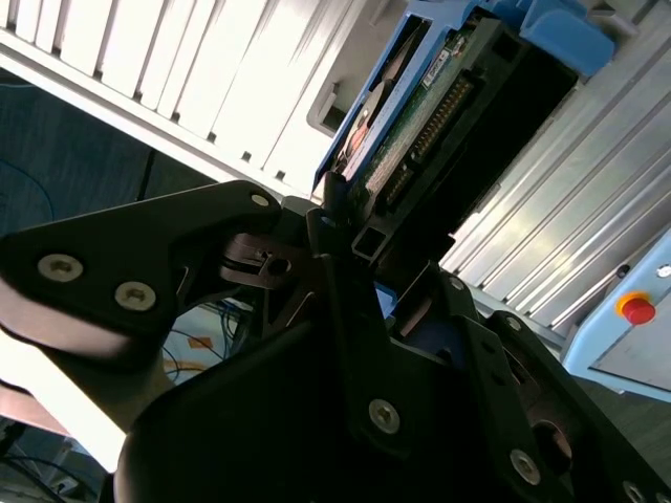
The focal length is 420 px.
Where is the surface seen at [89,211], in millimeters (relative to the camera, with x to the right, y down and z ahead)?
(-843, -131, 1415)

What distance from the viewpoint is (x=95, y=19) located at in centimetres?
37.2

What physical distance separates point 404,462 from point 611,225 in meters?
0.497

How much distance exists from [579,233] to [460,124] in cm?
43.2

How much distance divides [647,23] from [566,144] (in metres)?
0.113

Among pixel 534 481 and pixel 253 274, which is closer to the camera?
pixel 534 481

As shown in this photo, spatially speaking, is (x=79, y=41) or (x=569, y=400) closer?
(x=569, y=400)

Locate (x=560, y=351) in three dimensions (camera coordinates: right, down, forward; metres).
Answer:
(0.293, 0.133, 0.536)

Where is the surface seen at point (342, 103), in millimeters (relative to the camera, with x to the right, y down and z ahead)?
(7, -138, 391)

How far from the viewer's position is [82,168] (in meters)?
1.332

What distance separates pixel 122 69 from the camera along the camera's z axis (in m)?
0.395

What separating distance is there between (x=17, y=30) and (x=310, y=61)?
0.271 m

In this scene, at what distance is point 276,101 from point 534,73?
0.337 meters

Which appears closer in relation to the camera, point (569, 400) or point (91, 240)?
point (91, 240)

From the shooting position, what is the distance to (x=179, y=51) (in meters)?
0.385

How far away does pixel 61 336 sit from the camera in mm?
66

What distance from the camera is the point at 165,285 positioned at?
0.075 m

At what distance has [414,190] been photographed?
0.386 feet

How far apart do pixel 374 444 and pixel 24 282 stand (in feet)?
0.198

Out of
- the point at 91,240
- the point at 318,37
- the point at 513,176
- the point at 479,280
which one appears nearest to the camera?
the point at 91,240

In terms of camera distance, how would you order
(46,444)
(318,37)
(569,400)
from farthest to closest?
(46,444), (318,37), (569,400)

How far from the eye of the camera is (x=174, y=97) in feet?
1.335

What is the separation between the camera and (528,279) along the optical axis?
502mm
